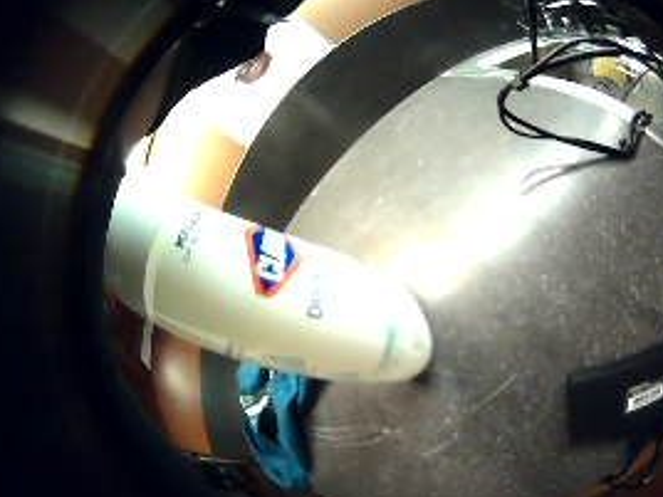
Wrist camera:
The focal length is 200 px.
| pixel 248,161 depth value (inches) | 18.9 |
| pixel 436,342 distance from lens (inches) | 5.0 |
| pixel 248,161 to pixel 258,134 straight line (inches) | 3.0 |
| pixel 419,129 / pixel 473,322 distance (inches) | 10.9 |
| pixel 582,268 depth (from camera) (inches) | 2.1 |
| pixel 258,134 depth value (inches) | 17.0 |
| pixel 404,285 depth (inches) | 6.7 |
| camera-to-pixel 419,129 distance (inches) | 9.9 |
